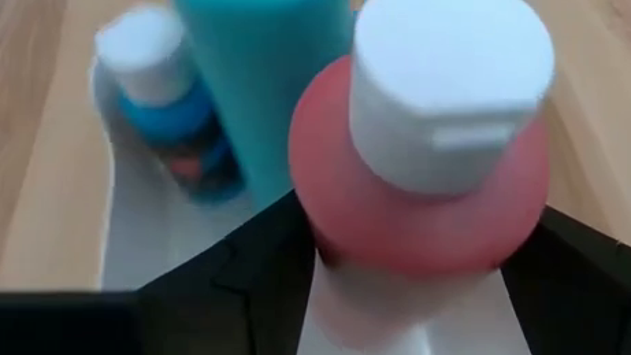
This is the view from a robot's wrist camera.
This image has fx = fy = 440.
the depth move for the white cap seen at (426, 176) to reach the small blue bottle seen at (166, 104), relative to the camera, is farther
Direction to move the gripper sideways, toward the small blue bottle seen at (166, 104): left.
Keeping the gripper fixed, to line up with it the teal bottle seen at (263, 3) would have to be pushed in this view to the right.
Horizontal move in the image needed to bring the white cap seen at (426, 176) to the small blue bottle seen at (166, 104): left.
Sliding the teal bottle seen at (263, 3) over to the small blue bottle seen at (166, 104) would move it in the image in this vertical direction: down.
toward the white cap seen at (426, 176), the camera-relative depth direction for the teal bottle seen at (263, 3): closer
